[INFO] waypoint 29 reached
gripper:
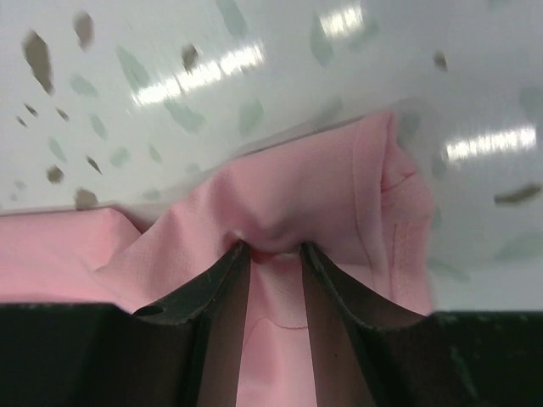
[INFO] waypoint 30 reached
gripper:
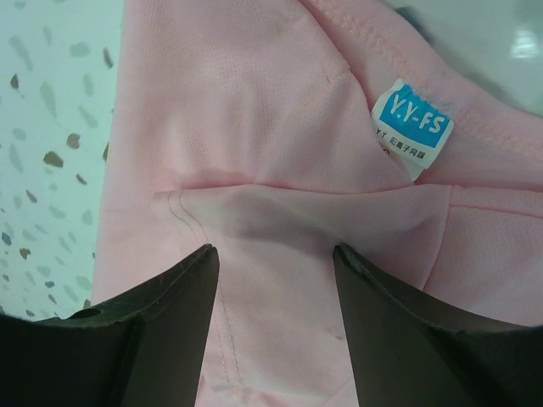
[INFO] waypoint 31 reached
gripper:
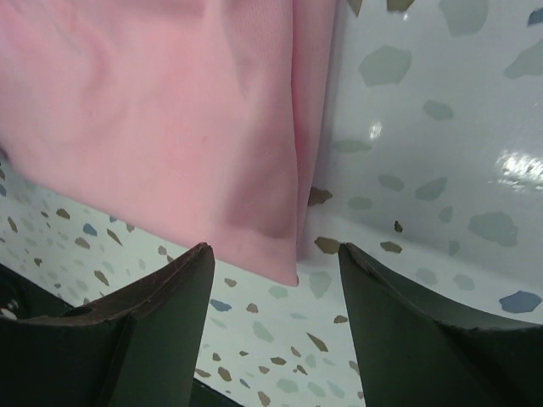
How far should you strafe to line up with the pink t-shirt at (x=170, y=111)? left 0.054 metres
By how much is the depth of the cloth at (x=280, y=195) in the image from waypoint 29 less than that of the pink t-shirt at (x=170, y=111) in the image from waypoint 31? 0.034 metres
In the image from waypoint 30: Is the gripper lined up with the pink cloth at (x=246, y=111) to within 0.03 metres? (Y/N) N
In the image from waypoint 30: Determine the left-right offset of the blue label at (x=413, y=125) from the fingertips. right 0.047 metres
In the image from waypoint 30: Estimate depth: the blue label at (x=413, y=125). roughly 0.112 metres
